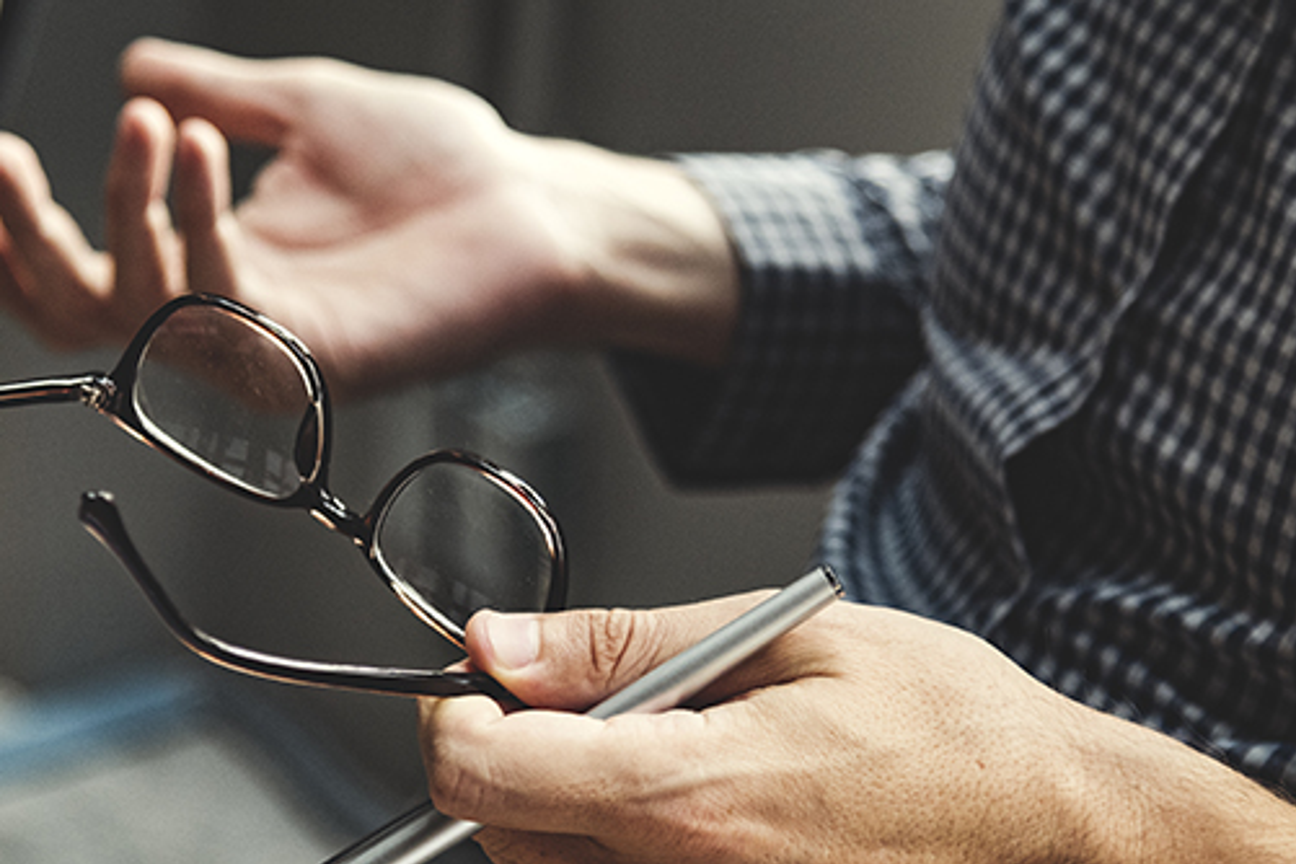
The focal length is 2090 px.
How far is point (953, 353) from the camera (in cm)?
67.2
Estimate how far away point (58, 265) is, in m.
0.688
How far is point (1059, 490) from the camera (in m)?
0.637
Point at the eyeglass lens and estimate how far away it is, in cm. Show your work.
Position in the image: (228, 399)
Edges: (159, 327), (306, 474)
Size in the image = √((306 − 159)² + (474 − 327)²) = 208 px
Physical size ≈ 4.9 cm
Distance from the camera = focal length × physical size / size in the image = 2090 × 4.9 / 208 = 49.2 cm
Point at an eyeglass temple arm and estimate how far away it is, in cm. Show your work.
Position in the image: (270, 663)
Edges: (78, 518), (518, 704)
Size in the image = √((518 − 78)² + (704 − 518)²) = 478 px
Physical size ≈ 10.1 cm
Distance from the camera = focal length × physical size / size in the image = 2090 × 10.1 / 478 = 44.2 cm
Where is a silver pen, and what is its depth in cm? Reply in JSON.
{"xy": [640, 697], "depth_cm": 44.5}
